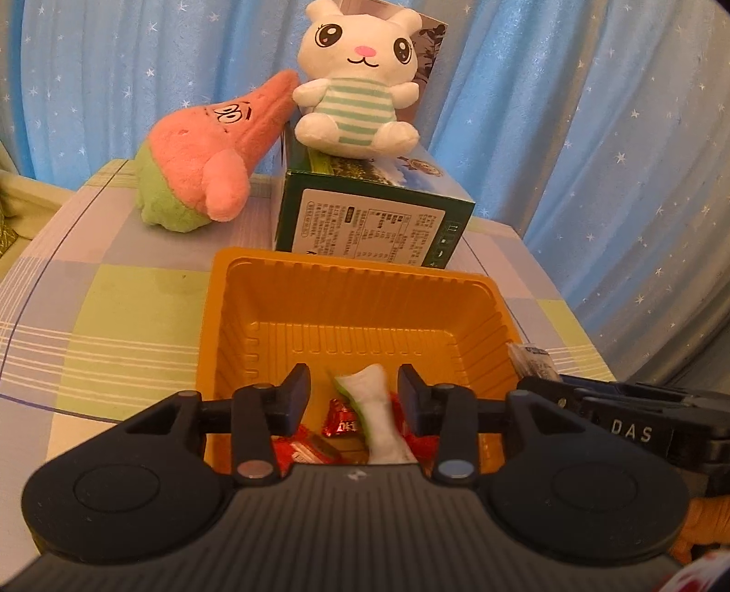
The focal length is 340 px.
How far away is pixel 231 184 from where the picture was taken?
31.9 centimetres

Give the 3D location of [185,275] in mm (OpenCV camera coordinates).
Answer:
(-190, -21, 328)

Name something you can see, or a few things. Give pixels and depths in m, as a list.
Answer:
- green box (372, 214): 0.338 m
- orange plastic tray (356, 292): 0.314 m
- white rabbit plush (359, 76): 0.275 m
- white-and-green snack packet (377, 411): 0.251 m

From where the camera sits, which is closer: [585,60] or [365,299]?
[365,299]

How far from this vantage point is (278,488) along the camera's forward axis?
0.055 m

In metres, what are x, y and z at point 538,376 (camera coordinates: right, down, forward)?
(0.110, 0.051, 0.193)

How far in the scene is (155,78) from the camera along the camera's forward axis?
0.512 m

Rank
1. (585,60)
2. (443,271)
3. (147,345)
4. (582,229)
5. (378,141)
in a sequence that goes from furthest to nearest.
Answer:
(582,229)
(585,60)
(443,271)
(378,141)
(147,345)

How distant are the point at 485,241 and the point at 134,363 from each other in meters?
0.560

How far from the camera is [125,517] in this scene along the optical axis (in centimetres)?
3.8

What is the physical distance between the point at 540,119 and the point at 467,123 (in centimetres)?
15.8

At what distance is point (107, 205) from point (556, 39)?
0.803m

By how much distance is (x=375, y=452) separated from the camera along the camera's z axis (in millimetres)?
225

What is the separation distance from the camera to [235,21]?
469 millimetres

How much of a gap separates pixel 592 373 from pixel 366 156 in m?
0.427

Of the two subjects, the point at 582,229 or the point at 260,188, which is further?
the point at 582,229

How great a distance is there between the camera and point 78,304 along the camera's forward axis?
25.4 cm

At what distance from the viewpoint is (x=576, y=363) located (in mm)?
417
